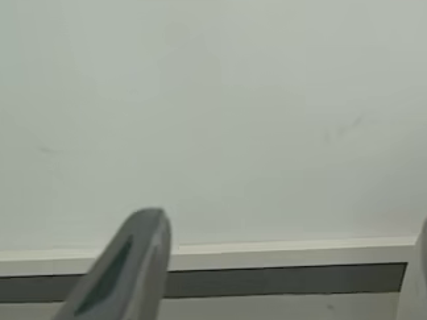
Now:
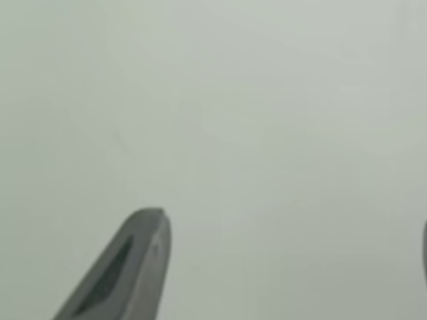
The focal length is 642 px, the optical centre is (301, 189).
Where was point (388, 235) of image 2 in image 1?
[267, 85]
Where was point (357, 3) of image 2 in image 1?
out of view
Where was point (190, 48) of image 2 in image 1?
out of view
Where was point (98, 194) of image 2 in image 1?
out of view
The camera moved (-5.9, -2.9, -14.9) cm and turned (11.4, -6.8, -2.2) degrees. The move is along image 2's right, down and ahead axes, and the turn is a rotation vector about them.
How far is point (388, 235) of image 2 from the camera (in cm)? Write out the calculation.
In image 1: (267, 85)
Lens distortion: small
With the camera's turn undone = (267, 85) rotated by (-11.4, 6.8, 2.2) degrees = (345, 214)
Disparity in x = 345 - 388 = -43 px
Pixels from centre = 345 - 301 = 44 px
Depth = (focal length * move right - pixels from centre * move ahead) / disparity = (642 * (-5.9) - 44 * (-14.9)) / (-43) = (-3787.8 - (-655.6)) / (-43) = -3132.2 / (-43) = 72.8 cm
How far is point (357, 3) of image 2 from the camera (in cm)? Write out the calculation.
In image 1: out of view, so can't triangulate
Depth by eye: about 63.8 cm
